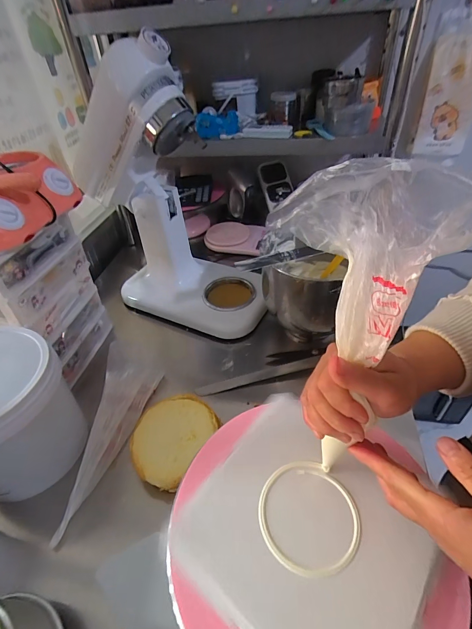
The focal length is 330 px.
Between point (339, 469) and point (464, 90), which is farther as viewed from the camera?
point (464, 90)

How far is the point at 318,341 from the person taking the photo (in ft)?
2.339

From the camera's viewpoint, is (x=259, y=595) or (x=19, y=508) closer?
(x=259, y=595)

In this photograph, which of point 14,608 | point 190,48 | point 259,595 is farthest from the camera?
point 190,48

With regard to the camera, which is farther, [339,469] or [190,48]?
[190,48]

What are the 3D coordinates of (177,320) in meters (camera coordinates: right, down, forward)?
(-0.139, 0.014, 0.767)

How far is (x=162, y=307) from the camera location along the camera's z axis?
2.568ft

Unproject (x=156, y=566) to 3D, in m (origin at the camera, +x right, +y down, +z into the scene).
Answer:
(-0.100, 0.314, 0.406)

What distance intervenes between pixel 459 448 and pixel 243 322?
0.508m

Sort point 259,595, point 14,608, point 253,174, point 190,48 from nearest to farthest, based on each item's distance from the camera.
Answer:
point 259,595 < point 14,608 < point 190,48 < point 253,174

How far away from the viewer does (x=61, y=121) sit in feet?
2.760

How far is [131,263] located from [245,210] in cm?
41.4

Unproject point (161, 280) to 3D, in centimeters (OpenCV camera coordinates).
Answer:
(-17.8, -8.2, 78.0)

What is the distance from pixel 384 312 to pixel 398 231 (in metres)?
0.055

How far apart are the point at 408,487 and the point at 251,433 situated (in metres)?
0.184

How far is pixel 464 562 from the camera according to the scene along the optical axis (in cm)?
23.0

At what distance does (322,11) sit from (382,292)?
0.723m

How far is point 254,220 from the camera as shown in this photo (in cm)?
110.5

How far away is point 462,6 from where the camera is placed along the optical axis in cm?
75.9

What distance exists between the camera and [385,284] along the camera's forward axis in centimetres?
20.8

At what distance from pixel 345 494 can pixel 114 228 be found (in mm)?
946

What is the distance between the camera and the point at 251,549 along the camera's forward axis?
32.0cm

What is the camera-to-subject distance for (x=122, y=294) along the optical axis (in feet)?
2.733
